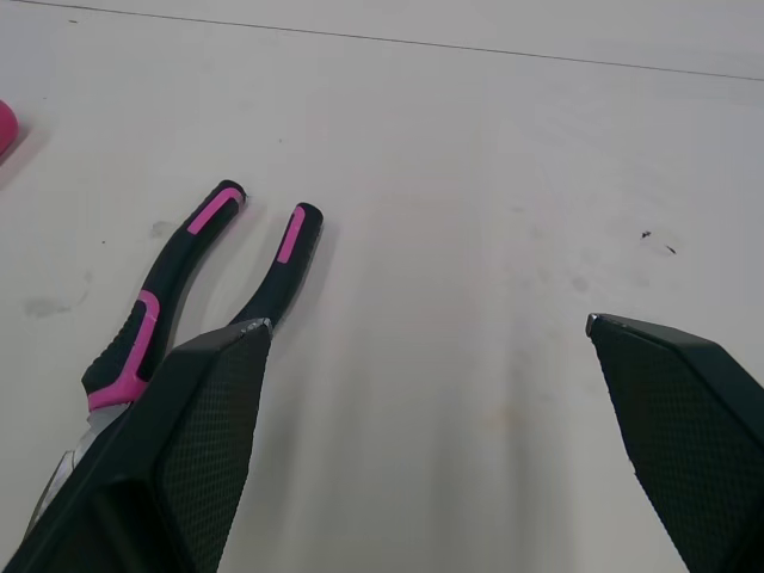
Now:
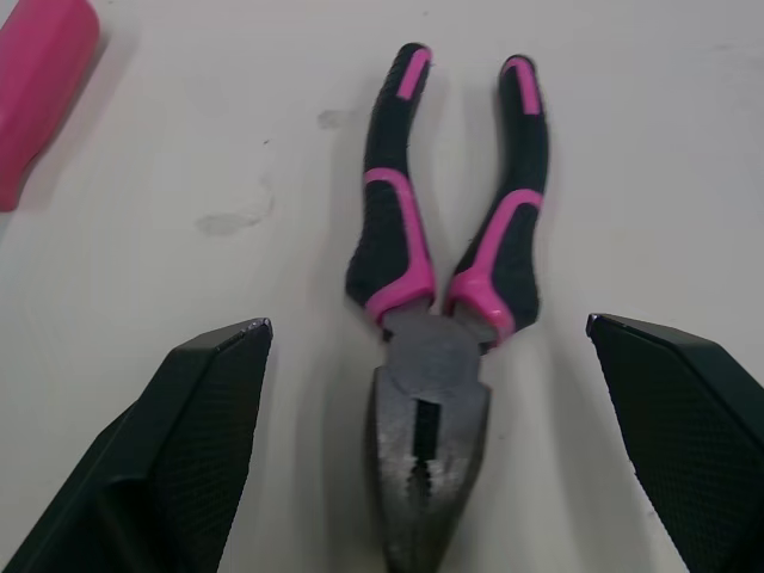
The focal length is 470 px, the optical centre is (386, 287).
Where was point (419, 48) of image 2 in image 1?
[229, 186]
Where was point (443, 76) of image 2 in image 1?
[265, 204]
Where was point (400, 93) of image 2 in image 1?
[190, 228]
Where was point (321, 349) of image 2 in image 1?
[67, 423]
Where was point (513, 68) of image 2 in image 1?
[293, 216]
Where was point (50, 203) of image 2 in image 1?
out of view
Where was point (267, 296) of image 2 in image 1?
[48, 373]
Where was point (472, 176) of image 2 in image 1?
[245, 297]
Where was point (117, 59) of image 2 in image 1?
[27, 150]
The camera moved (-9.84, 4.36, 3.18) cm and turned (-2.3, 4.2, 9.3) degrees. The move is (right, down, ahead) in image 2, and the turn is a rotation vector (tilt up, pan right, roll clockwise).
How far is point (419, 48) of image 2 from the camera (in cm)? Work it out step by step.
Match in image 1: (229, 186)
Lens distortion: small
Corrected for the turn = (229, 186) rotated by (2.3, -4.2, -9.3) degrees = (172, 194)
Shift in x = 172 - 419 = -247 px
Pixels from centre = 172 - 386 = -214 px
Depth = (focal length × move right - pixels from centre × move ahead) / shift = (470 × (-9.84) - (-214) × 3.18) / (-247) = (-4624.8 - (-680.52)) / (-247) = -3944.28 / (-247) = 16.0 cm
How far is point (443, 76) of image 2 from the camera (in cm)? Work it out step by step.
Match in image 1: (265, 204)
Lens distortion: small
Corrected for the turn = (265, 204) rotated by (2.3, -4.2, -9.3) degrees = (213, 207)
Shift in x = 213 - 443 = -230 px
Pixels from centre = 213 - 386 = -173 px
Depth = (focal length × move right - pixels from centre × move ahead) / shift = (470 × (-9.84) - (-173) × 3.18) / (-230) = (-4624.8 - (-550.14)) / (-230) = -4074.66 / (-230) = 17.7 cm
